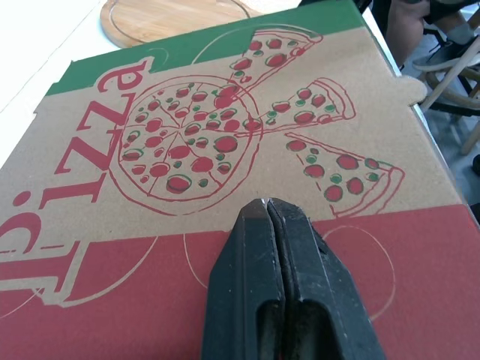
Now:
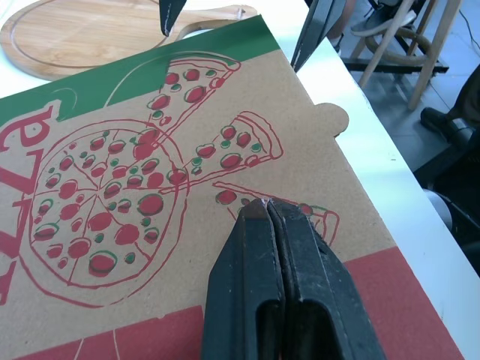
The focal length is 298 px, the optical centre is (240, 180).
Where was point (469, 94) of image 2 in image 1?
out of view
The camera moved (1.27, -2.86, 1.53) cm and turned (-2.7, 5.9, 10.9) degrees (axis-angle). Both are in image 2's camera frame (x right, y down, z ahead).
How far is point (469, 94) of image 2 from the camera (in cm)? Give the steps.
In image 1: out of view, so can't triangulate
Depth ≈ 102.3 cm
